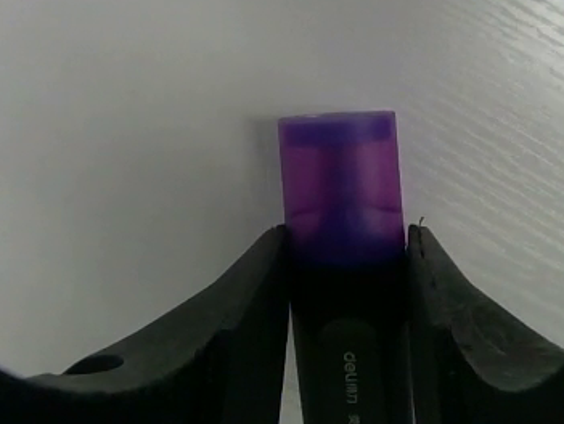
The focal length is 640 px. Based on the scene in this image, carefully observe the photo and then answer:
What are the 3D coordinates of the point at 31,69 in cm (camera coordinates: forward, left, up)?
(16.3, 6.1, 3.5)

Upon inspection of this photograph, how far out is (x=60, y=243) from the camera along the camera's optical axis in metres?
0.17

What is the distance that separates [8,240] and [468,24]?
0.13 metres

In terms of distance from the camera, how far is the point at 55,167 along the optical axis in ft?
0.55

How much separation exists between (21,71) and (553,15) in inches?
5.13

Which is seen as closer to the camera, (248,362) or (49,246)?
(248,362)

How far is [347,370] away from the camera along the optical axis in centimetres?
13.6

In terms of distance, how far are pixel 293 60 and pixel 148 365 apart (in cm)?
9.4

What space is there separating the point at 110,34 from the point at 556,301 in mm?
129

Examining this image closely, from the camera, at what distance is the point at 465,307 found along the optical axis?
0.09 metres

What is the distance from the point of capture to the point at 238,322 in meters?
0.09

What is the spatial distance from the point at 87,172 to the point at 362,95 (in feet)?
0.23

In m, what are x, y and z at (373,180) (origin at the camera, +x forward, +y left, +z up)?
(0.132, -0.019, 0.007)

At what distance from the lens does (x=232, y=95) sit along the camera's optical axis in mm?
156

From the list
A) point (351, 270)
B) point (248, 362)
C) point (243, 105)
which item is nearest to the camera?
point (248, 362)

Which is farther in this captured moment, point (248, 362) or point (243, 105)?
point (243, 105)

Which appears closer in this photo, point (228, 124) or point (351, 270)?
point (351, 270)

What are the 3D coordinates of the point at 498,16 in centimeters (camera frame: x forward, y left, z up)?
(14.3, -5.1, 4.7)

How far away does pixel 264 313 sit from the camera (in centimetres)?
9.7

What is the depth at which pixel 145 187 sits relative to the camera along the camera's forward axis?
0.16 metres

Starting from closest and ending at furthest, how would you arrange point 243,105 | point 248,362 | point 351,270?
point 248,362, point 351,270, point 243,105

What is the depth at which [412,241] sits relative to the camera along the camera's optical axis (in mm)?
131
